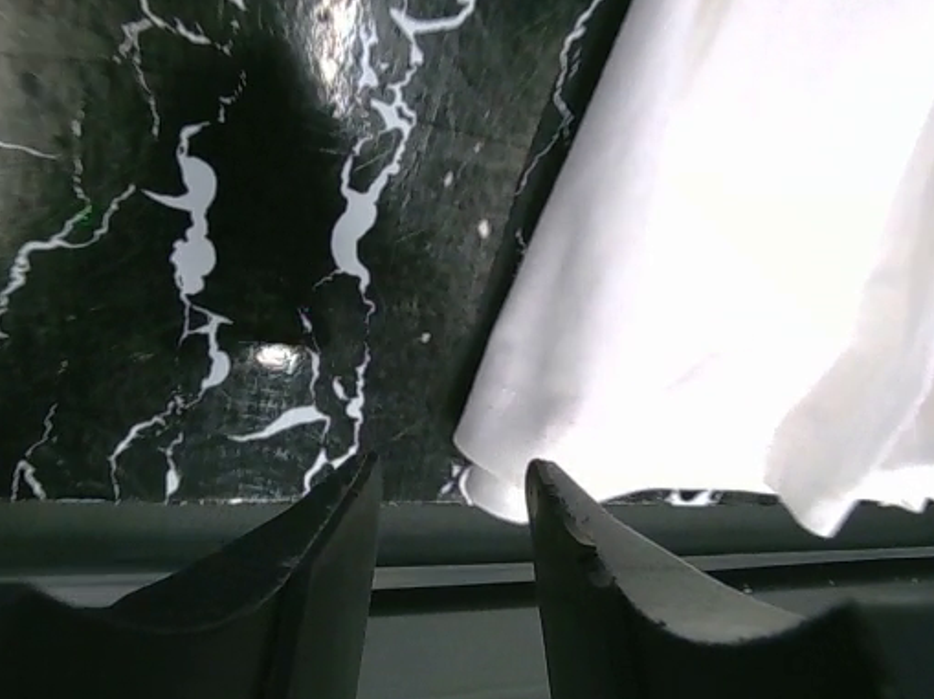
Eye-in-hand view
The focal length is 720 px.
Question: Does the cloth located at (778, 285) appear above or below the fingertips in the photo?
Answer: Above

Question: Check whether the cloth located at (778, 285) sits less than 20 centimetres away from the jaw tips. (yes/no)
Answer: Yes

